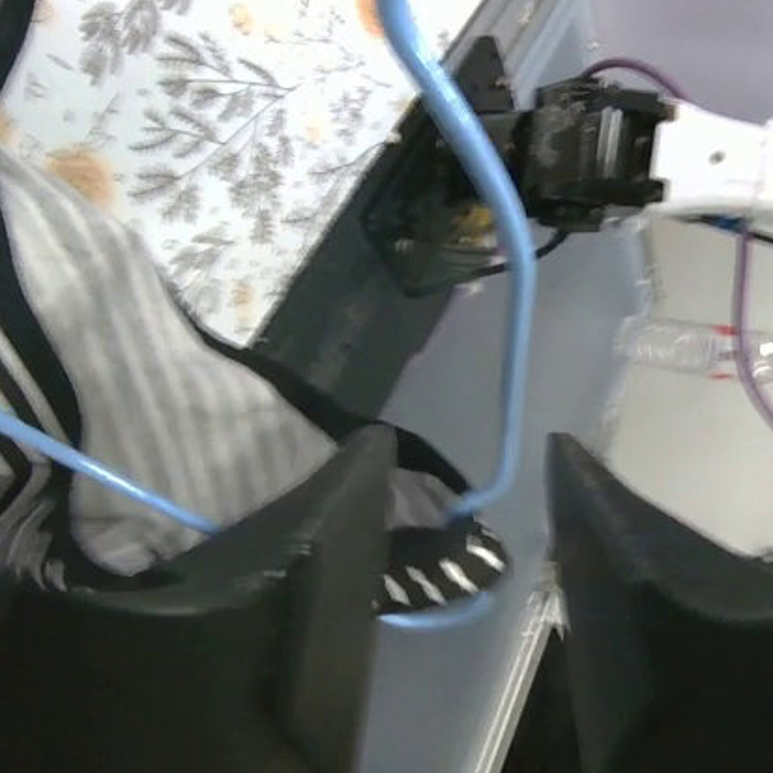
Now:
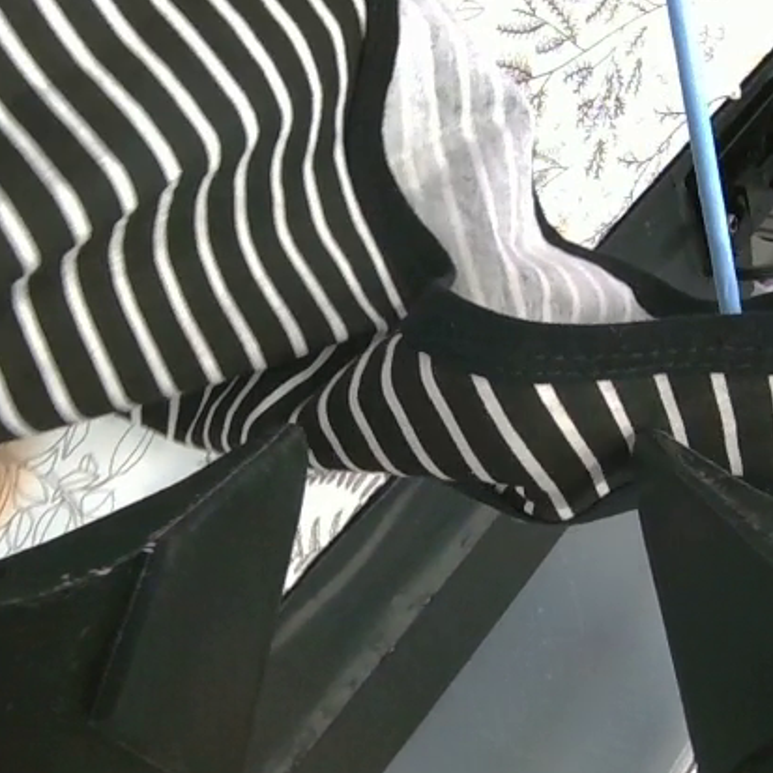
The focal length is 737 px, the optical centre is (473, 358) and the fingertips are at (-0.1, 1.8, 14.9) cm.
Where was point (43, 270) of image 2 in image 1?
out of view
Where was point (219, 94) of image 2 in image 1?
out of view
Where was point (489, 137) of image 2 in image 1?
[118, 276]
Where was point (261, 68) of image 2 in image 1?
out of view
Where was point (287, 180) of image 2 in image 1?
out of view
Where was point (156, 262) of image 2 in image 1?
out of view
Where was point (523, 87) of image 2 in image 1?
[166, 190]
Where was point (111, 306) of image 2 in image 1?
out of view
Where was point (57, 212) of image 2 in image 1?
out of view
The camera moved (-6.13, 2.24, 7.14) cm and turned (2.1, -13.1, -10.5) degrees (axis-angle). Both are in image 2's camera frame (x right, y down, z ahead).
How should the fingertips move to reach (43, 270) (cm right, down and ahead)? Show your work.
In image 1: out of view, so can't triangulate
Estimated depth ≈ 13.7 cm
Right of the camera = (x - centre x) × depth / focal length = (43 - 473) × 13.7 / 737 = -8.0 cm
Down from the camera = (y - centre y) × depth / focal length = (270 - 358) × 13.7 / 737 = -1.6 cm
From the fingertips = (right, down, depth) - fingertips = (-8.0, -1.6, 13.7) - (-0.1, 1.8, 14.9) = (-7.9, -3.4, -1.2) cm
Between the fingers? no
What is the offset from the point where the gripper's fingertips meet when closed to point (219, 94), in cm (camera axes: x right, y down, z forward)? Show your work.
In image 1: out of view, so can't triangulate
Estimated depth ≈ 14.6 cm
Right of the camera = (x - centre x) × depth / focal length = (219 - 473) × 14.6 / 737 = -5.0 cm
Down from the camera = (y - centre y) × depth / focal length = (94 - 358) × 14.6 / 737 = -5.2 cm
From the fingertips = (right, down, depth) - fingertips = (-5.0, -5.2, 14.6) - (-0.1, 1.8, 14.9) = (-4.9, -7.0, -0.3) cm
Between the fingers? no
